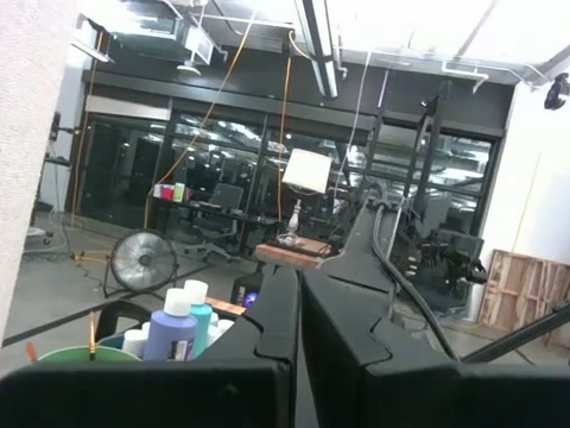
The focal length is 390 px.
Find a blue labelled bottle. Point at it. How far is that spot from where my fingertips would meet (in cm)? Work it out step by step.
Where the fingertips would meet: pixel (306, 285), depth ~ 11.0 cm
Blue labelled bottle: pixel (169, 345), depth ~ 39.5 cm
Ahead = object depth - fingertip depth = 39.5 - 11.0 = 28.5 cm
Right of the fingertips ~ -11.5 cm
Down from the fingertips ~ 11.2 cm
Total distance = sqrt(ahead**2 + right**2 + down**2) = sqrt(28.5**2 + (-11.5)**2 + 11.2**2) = 32.7 cm
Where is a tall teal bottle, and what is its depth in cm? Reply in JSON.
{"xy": [195, 287], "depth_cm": 45.6}
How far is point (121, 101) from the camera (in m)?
4.65
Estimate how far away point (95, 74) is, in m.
4.69
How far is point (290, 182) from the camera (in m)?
2.34
